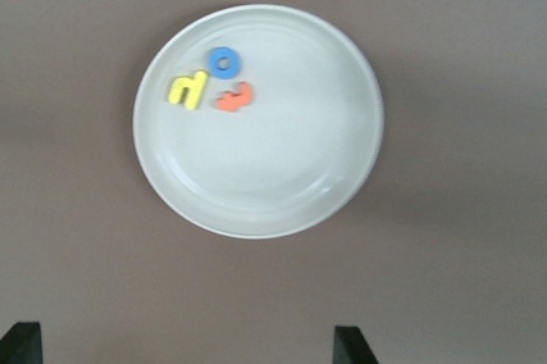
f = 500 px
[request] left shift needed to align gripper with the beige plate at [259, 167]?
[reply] no
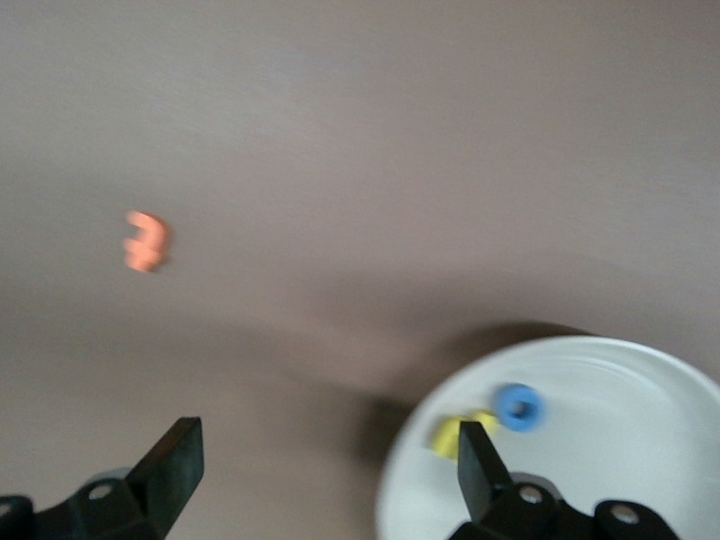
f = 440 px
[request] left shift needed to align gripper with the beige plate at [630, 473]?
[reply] no
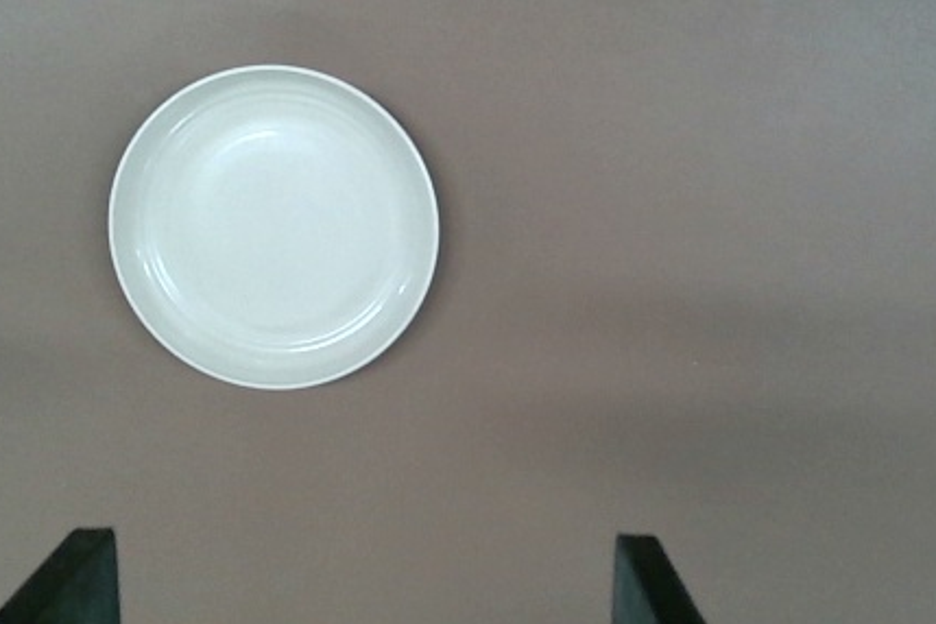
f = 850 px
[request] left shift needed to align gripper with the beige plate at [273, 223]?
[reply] yes
